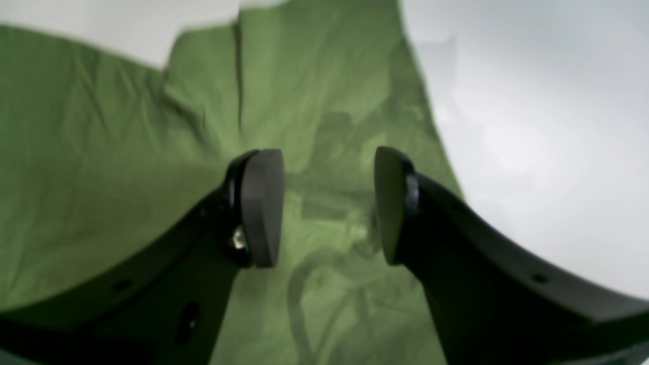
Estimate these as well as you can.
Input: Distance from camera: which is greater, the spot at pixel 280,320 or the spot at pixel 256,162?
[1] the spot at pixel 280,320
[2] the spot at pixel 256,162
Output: [1] the spot at pixel 280,320
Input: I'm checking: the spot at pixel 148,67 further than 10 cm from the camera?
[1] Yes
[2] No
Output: [1] Yes
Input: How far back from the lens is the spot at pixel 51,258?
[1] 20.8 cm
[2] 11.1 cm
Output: [1] 20.8 cm
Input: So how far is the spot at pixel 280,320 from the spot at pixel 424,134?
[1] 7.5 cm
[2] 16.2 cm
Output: [2] 16.2 cm
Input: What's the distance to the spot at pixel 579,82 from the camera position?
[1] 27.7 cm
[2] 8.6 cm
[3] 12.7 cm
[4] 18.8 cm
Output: [4] 18.8 cm
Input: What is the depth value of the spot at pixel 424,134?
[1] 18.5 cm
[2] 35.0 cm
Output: [1] 18.5 cm
